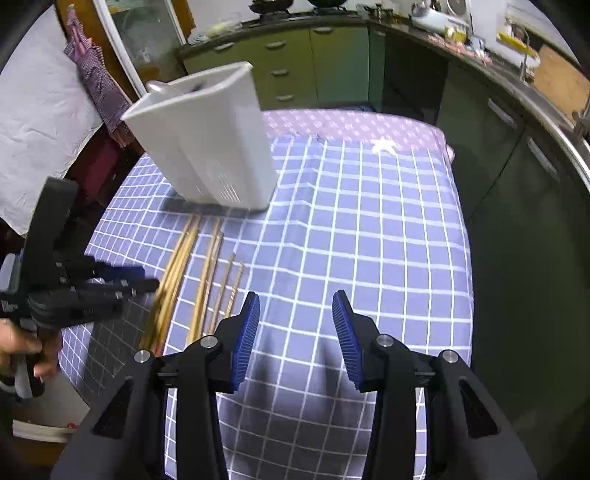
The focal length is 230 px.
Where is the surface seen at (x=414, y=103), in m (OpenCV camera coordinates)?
(0.589, -0.681, 0.831)

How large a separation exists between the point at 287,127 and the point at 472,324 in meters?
0.378

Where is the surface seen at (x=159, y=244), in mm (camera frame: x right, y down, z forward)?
(-179, 1, 269)

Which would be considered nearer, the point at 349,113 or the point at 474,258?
the point at 349,113

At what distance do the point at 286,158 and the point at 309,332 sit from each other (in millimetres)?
230

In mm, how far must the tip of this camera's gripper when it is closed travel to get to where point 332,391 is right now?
102

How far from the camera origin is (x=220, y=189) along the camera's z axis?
24.4 cm

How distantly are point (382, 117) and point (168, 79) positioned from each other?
1.363 metres

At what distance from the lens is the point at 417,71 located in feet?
2.218

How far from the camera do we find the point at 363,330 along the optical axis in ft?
0.302

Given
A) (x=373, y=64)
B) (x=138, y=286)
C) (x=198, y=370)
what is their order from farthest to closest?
1. (x=373, y=64)
2. (x=138, y=286)
3. (x=198, y=370)

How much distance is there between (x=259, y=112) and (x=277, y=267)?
0.154 m

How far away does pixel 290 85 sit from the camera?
1352 mm

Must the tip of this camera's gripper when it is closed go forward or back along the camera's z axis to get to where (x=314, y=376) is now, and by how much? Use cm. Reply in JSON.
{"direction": "forward", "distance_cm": 4.4}

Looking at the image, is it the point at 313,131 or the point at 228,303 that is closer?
the point at 228,303

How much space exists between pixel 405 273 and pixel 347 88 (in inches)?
66.73

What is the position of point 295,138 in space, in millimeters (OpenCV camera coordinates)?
(5, -162, 325)

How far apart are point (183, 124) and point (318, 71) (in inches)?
61.97

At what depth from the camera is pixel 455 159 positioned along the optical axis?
65.7 centimetres

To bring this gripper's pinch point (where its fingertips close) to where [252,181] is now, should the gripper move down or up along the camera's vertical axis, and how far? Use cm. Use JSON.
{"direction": "up", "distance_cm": 10.0}

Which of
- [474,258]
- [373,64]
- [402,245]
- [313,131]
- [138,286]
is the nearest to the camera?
[138,286]

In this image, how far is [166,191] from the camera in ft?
1.048

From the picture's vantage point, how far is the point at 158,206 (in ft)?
1.004

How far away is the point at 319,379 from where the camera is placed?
171mm

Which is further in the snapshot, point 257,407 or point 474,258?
point 474,258

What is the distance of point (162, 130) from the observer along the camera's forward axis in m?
0.169

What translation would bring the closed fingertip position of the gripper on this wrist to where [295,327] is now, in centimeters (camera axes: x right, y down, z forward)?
(0.1, 4.0, 6.8)
